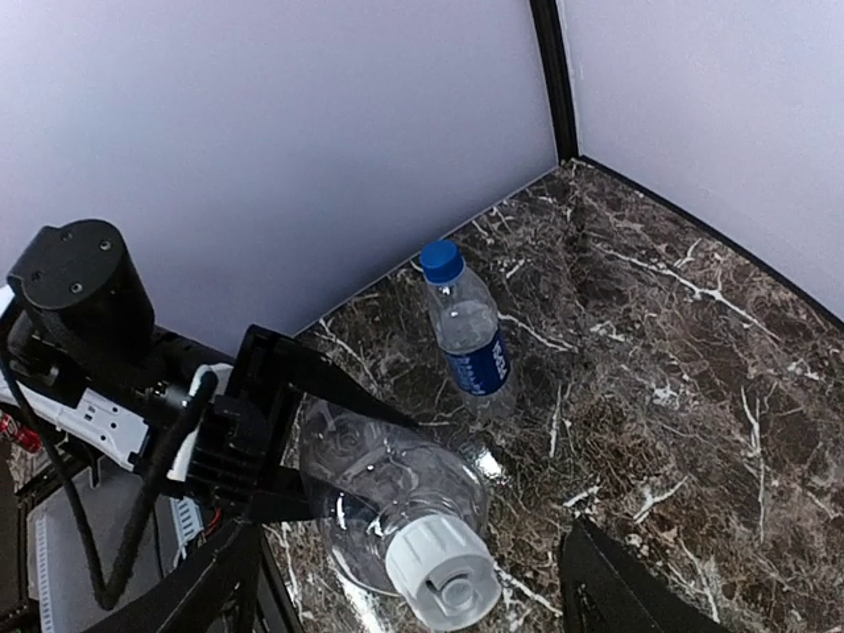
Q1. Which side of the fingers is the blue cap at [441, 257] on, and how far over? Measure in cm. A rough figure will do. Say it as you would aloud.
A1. right by two centimetres

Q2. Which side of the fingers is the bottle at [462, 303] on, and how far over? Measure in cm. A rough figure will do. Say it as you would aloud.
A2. right by four centimetres

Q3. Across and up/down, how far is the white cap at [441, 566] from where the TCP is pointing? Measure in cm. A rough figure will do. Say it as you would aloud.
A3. right by one centimetre, down by three centimetres

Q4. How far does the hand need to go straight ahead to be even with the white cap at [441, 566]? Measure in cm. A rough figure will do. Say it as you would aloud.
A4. one centimetre

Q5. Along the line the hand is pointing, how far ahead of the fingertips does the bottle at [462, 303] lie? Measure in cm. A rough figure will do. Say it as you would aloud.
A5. twenty-five centimetres

